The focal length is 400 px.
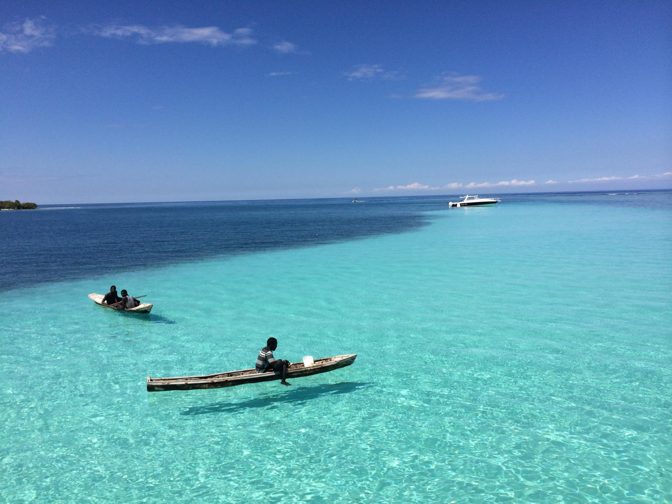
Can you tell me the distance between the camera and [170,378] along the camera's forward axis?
13344mm

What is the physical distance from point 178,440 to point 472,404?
912 cm

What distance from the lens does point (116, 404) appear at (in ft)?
44.8

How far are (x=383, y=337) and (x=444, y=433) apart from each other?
778 cm

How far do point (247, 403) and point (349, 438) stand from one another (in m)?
4.00

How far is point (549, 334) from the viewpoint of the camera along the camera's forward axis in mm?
18312

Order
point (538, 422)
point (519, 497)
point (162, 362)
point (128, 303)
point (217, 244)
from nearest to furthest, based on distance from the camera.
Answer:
1. point (519, 497)
2. point (538, 422)
3. point (162, 362)
4. point (128, 303)
5. point (217, 244)

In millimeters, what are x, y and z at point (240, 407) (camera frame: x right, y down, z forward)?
(-3209, 5209, 13367)

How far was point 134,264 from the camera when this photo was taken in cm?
4106

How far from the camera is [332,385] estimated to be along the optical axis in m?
14.7

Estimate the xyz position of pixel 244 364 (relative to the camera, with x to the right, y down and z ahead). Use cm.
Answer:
(-382, 467, 1655)

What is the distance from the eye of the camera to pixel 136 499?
948 cm

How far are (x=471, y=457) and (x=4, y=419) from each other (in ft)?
47.4

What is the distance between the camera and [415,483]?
968cm

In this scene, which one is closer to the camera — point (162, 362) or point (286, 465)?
point (286, 465)

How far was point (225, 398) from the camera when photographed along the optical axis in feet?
45.8

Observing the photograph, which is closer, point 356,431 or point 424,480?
point 424,480

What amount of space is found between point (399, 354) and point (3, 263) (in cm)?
4715

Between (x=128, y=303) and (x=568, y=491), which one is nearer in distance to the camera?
(x=568, y=491)

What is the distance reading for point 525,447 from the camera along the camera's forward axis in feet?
35.1

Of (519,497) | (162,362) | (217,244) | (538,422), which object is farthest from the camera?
(217,244)

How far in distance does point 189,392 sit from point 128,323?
10.7 m

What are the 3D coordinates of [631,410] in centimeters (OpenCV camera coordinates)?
(896, 483, 1209)
